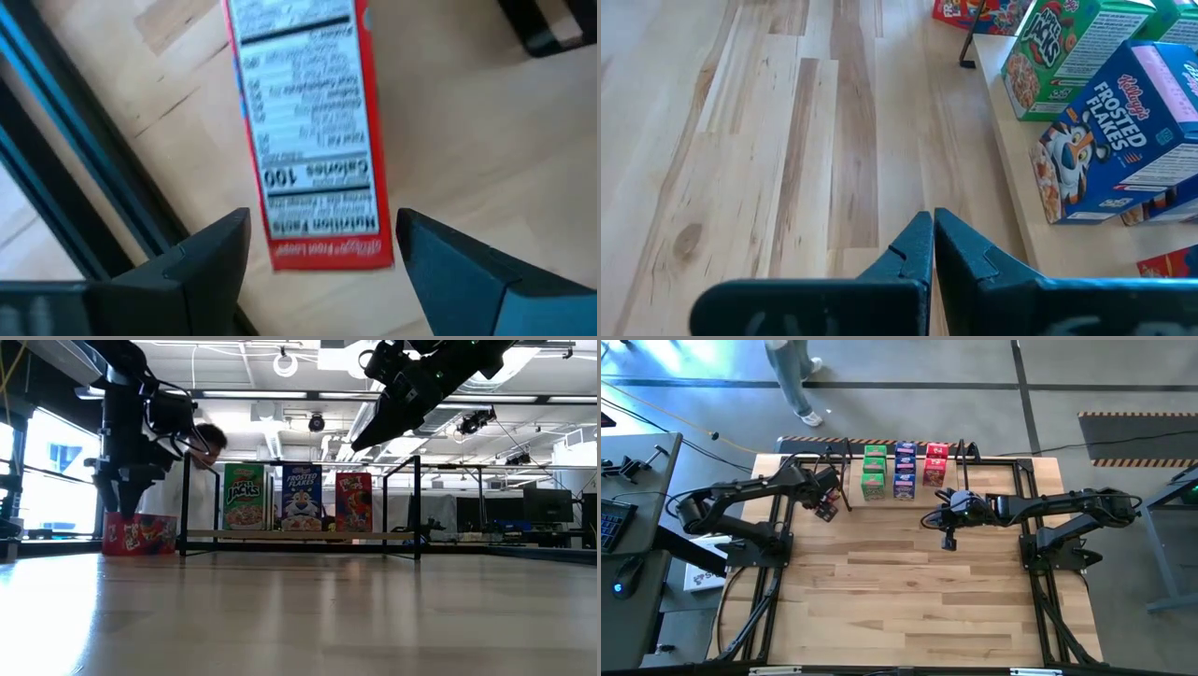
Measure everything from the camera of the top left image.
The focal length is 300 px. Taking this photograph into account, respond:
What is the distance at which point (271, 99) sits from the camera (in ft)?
0.335

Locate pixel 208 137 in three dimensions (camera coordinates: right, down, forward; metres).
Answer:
(-0.054, -0.020, 0.177)

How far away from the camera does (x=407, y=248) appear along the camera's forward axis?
0.323ft

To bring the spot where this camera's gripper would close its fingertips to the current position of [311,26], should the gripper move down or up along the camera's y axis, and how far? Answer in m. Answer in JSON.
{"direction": "up", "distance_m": 0.064}

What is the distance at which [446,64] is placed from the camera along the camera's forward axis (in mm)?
143

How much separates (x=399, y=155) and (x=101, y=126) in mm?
177

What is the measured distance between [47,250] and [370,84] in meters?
0.262

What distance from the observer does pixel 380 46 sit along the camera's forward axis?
147mm

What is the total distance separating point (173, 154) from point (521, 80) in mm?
189

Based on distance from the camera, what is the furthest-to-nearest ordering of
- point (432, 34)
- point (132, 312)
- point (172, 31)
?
1. point (172, 31)
2. point (432, 34)
3. point (132, 312)

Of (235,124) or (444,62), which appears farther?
(235,124)

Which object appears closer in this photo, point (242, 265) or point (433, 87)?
point (242, 265)

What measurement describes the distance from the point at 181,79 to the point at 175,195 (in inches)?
2.82

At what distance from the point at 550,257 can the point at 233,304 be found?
159 mm

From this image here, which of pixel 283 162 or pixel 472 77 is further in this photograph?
pixel 472 77

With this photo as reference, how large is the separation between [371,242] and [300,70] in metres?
0.061

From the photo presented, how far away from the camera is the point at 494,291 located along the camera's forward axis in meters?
0.062

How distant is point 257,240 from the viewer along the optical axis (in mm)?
186

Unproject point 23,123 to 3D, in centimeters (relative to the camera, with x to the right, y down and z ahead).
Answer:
(-18.6, -3.2, 20.1)

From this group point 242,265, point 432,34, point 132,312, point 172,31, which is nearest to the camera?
point 132,312

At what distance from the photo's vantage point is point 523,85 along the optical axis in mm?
138

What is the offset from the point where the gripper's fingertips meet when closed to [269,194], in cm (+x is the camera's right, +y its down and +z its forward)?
(-2.1, -1.1, -0.3)

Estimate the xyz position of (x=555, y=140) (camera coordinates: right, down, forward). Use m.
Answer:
(0.119, -0.014, 0.140)

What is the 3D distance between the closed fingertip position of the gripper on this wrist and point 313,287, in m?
0.091

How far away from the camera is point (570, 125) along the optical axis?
0.137 metres

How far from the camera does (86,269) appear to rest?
0.200m

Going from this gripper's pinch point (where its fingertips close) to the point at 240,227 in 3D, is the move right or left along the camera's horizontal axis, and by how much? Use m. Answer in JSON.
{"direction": "left", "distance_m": 0.028}
